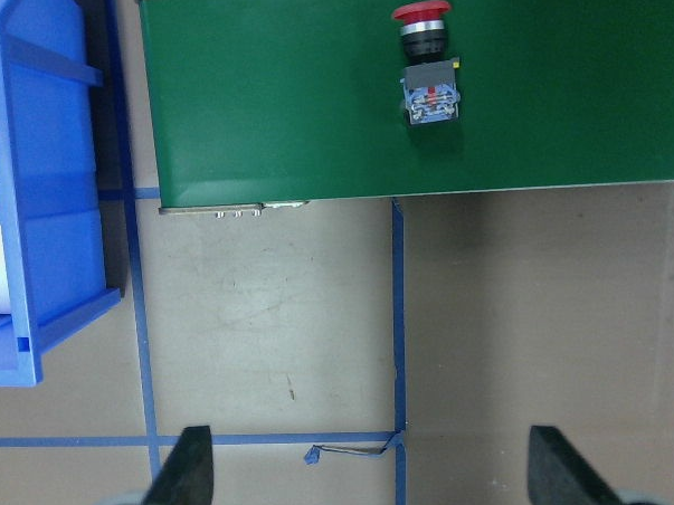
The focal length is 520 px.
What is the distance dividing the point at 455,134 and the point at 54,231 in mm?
306

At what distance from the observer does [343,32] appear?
37.0cm

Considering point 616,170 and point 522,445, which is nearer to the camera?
point 616,170

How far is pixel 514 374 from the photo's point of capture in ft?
1.59

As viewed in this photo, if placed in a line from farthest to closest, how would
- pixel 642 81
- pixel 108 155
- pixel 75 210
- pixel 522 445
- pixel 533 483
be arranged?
pixel 522 445, pixel 108 155, pixel 75 210, pixel 642 81, pixel 533 483

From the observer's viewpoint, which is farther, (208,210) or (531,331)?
(531,331)

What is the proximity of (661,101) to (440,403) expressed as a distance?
1.017ft

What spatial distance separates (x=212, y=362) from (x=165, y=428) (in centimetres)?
8.3

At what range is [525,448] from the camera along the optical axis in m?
0.50

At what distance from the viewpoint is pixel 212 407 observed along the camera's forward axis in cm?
49.6

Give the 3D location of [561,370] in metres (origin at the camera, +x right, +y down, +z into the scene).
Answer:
(0.209, 0.110, 0.483)

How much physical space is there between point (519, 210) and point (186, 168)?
28.4 centimetres

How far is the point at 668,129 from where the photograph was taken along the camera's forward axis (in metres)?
0.38

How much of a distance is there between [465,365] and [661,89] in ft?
0.90

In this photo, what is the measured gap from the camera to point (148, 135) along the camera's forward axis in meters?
0.45

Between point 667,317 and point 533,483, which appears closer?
point 533,483

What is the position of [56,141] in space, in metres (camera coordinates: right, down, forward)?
(-0.211, -0.084, 0.388)

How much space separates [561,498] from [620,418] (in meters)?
0.44

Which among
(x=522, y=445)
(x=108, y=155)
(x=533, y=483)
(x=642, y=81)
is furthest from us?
(x=522, y=445)

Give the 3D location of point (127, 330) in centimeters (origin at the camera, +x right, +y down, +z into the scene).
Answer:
(-19.6, 7.3, 48.4)

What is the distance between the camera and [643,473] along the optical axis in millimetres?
499

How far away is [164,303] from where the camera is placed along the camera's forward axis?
0.48 metres

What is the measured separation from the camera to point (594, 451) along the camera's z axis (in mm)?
496
